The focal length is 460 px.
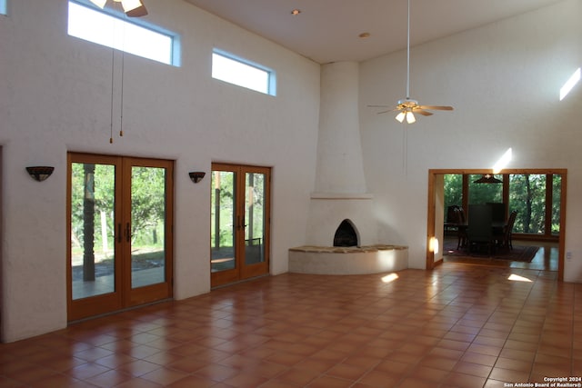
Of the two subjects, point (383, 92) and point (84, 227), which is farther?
point (383, 92)

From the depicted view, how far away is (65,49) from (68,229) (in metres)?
1.93

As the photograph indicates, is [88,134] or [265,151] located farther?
[265,151]

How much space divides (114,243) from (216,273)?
1915 mm

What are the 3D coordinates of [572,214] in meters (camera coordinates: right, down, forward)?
(4.69, 0.35, 7.72)

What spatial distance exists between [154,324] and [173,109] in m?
2.76

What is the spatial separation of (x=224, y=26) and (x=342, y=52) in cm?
266

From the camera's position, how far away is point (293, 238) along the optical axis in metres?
8.67

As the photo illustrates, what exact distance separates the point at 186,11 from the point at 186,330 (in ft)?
13.7

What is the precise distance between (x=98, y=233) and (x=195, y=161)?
1688mm

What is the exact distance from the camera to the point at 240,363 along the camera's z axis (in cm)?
406

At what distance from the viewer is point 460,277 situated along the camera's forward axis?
8195mm

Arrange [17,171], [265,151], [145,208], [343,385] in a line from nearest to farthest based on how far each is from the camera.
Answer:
[343,385]
[17,171]
[145,208]
[265,151]

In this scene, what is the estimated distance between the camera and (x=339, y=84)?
9219mm

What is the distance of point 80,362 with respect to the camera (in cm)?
407

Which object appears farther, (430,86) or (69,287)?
(430,86)

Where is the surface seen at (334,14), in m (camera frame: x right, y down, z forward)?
(0.66, -2.74, 7.09)

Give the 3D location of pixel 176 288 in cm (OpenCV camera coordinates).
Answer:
(-155, 129, 630)

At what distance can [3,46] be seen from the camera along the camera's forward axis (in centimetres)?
439

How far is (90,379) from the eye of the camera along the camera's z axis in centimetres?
371

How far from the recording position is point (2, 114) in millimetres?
4406

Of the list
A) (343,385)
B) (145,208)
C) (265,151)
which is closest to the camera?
(343,385)

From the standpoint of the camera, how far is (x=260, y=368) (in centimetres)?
396
